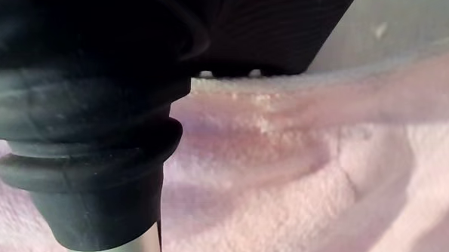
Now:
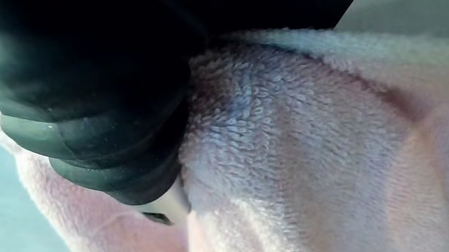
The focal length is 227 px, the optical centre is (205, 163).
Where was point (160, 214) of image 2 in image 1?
on the gripper
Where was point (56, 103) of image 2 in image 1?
on the gripper
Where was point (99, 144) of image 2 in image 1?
on the gripper
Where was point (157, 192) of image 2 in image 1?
on the gripper
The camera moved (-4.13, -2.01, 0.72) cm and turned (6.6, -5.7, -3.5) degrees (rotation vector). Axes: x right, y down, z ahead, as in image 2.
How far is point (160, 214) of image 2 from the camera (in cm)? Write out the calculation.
Match in image 1: it moves with the camera, so can't triangulate
Estimated depth ≈ 8.2 cm
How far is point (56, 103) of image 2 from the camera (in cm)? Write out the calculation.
Match in image 1: it moves with the camera, so can't triangulate
Estimated depth ≈ 4.7 cm
